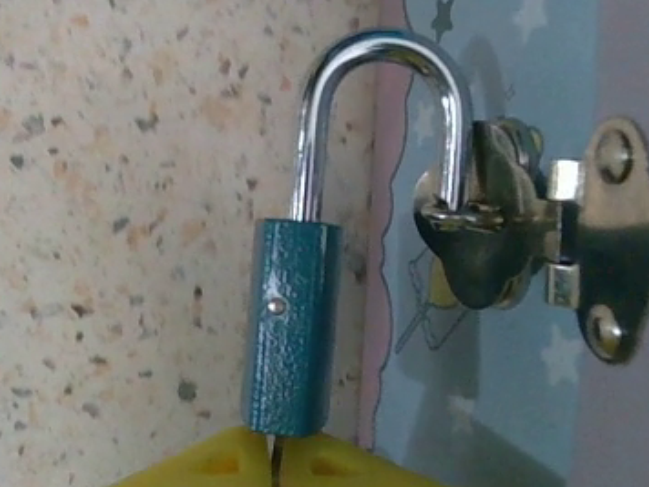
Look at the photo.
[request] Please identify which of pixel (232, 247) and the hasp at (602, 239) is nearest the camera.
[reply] The hasp at (602, 239)
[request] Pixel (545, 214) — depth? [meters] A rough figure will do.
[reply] 0.07 meters
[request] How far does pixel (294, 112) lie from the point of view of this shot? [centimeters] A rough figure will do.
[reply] 12 centimeters
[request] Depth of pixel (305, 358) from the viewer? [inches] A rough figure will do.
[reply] 3 inches
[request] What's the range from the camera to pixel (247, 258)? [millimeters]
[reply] 123 millimeters
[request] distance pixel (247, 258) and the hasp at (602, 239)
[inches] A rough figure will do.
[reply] 3 inches
